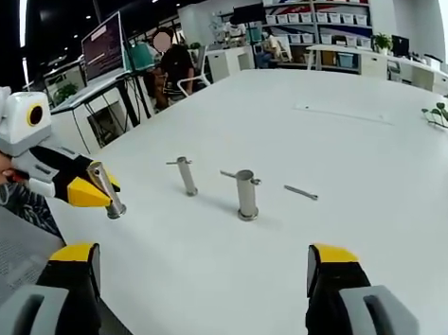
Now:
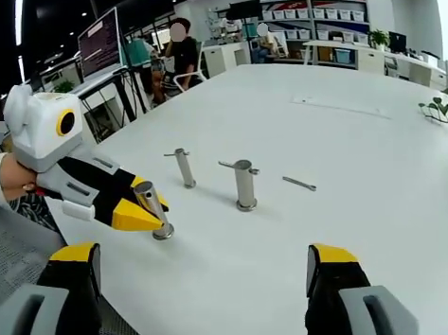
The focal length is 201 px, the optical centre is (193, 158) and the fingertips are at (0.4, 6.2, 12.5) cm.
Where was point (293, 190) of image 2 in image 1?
[295, 199]
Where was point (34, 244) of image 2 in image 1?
[36, 247]
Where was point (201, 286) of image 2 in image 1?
[200, 292]
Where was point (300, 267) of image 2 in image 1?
[301, 271]
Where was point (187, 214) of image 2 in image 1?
[188, 221]
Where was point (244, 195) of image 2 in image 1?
[246, 204]
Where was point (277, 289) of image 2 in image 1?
[277, 296]
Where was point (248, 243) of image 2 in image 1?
[249, 252]
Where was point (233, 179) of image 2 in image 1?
[235, 188]
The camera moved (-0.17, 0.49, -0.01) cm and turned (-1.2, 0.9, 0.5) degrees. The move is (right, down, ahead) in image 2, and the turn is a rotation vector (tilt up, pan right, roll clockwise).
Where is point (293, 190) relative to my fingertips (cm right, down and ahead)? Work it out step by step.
Match in image 1: (295, 199)
Lens distortion: too large to triangulate
Depth ≈ 24.2 cm
Right of the camera ≈ 13.3 cm
Down from the camera ≈ 4.3 cm
Offset = (right, down, depth) - fingertips = (13.3, 4.3, 24.2) - (0.4, 6.2, 12.5) = (12.9, -1.9, 11.7) cm
Is that point where the fingertips would close? no
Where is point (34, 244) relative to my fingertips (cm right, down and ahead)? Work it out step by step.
Match in image 1: (36, 247)
Lens distortion: too large to triangulate
Depth ≈ 20.8 cm
Right of the camera ≈ -23.7 cm
Down from the camera ≈ 12.8 cm
Offset = (right, down, depth) - fingertips = (-23.7, 12.8, 20.8) - (0.4, 6.2, 12.5) = (-24.1, 6.6, 8.3) cm
Is that point where the fingertips would close? no
